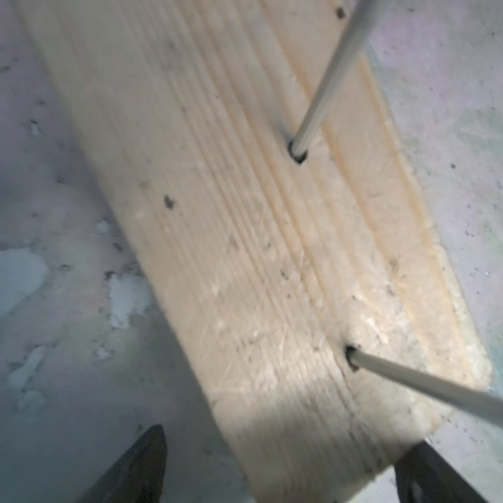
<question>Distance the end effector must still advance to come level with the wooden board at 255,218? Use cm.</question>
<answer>approx. 1.3 cm</answer>
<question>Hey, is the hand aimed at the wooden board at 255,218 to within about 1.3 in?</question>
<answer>no</answer>
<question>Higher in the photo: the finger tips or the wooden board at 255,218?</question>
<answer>the wooden board at 255,218</answer>
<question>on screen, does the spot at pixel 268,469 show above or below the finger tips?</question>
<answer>below</answer>
